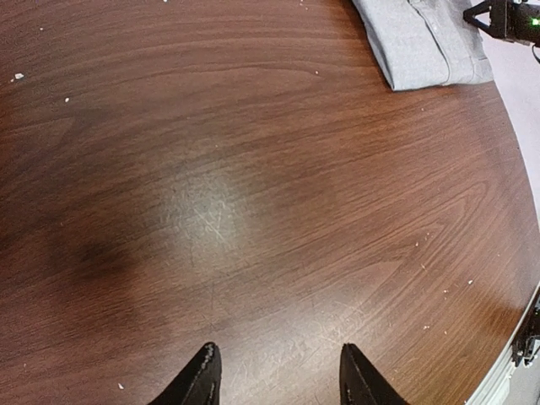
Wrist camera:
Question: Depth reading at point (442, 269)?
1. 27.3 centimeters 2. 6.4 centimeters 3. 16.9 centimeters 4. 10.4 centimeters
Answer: 1. 27.3 centimeters

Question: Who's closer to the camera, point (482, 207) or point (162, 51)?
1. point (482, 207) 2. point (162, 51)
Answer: 2. point (162, 51)

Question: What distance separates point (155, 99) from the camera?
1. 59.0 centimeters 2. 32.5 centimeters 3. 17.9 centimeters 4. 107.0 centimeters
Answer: 3. 17.9 centimeters

